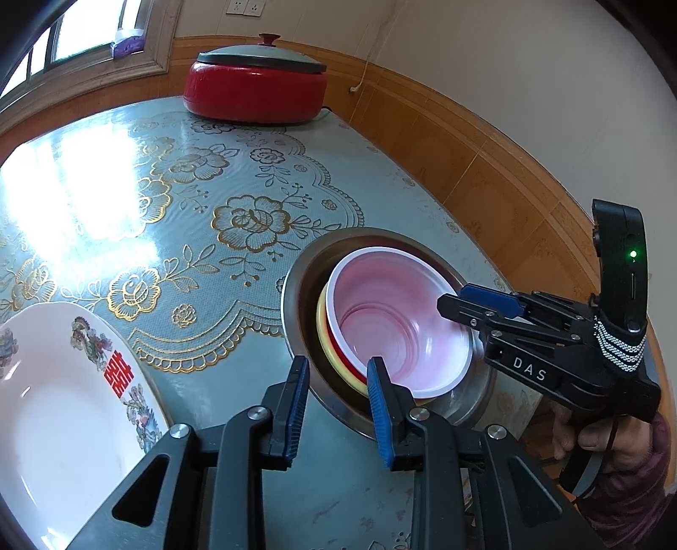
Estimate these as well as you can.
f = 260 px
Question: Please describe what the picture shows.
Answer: A person's hand holds a black gripper device at a stack of nested bowls on a floral-patterned table, with a decorated white plate, a red pot and another gripper's jaws also in view.

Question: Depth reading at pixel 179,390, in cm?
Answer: roughly 14.9 cm

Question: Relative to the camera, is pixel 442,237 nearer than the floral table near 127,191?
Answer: no

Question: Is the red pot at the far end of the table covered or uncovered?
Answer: The red pot is covered with its lid.

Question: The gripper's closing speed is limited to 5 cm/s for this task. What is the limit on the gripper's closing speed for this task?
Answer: The gripper's closing speed is limited to 5 cm/s.

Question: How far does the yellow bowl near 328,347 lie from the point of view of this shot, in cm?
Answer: roughly 14.1 cm

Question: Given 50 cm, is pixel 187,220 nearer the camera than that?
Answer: yes

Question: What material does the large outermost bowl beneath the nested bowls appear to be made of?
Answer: The large outermost bowl appears to be made of metal, possibly stainless steel.

